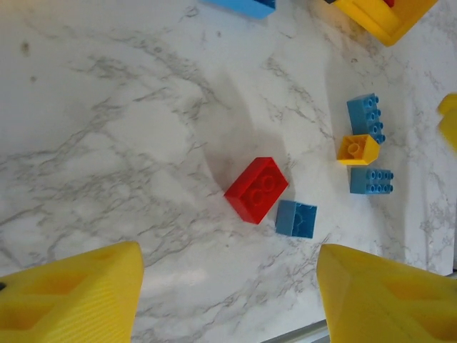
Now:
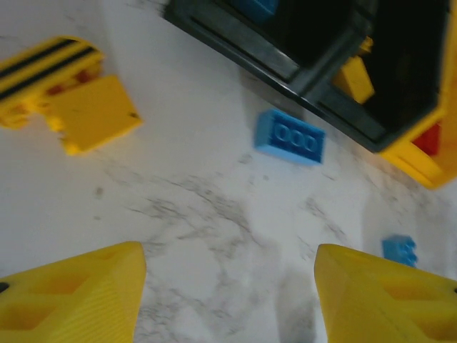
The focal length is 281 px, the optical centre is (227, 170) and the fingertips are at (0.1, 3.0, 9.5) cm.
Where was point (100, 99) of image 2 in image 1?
out of view
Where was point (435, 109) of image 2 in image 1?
out of view
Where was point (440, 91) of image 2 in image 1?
out of view
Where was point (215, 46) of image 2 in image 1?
out of view
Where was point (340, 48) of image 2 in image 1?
out of view
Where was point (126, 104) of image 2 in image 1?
out of view
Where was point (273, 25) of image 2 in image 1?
out of view
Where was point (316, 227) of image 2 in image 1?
[281, 88]
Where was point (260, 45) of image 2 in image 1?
out of view
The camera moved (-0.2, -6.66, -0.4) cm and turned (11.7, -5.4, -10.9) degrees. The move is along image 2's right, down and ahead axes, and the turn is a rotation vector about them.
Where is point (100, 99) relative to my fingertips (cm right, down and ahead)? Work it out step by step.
Same point in image 1: out of view, so can't triangulate
Depth by eye ≈ 15.3 cm
Right of the camera = (x - centre x) × depth / focal length = (100 - 227) × 15.3 / 281 = -6.9 cm
Down from the camera = (y - centre y) × depth / focal length = (99 - 170) × 15.3 / 281 = -3.9 cm
Offset = (right, down, depth) - fingertips = (-6.9, -3.9, 15.3) - (0.1, 3.0, 9.5) = (-7.0, -6.9, 5.8) cm
Between the fingers? no
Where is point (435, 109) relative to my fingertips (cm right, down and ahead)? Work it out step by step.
Same point in image 1: out of view, so can't triangulate
Depth by eye ≈ 25.1 cm
Right of the camera ≈ 18.9 cm
Down from the camera ≈ -5.5 cm
Offset = (right, down, depth) - fingertips = (18.9, -5.5, 25.1) - (0.1, 3.0, 9.5) = (18.8, -8.5, 15.6) cm
Between the fingers? no
